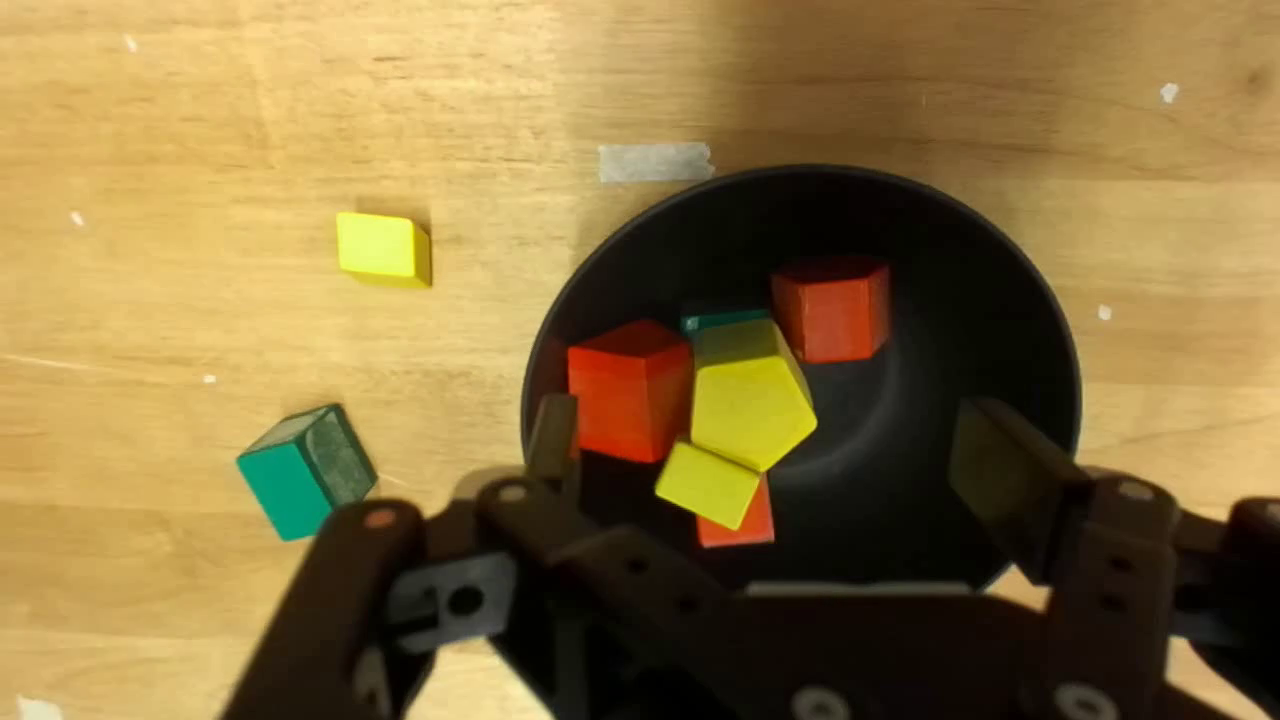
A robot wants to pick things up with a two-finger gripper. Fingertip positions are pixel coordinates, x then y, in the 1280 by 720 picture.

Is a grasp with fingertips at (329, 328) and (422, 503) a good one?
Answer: No

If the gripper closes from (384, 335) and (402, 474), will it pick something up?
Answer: No

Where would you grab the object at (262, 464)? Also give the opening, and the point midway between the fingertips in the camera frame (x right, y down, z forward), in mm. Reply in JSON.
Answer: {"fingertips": [[298, 387], [335, 517]], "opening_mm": 62, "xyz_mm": [-136, 38, 307]}

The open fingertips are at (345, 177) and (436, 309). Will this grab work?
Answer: Yes

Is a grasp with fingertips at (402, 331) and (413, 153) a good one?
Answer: Yes

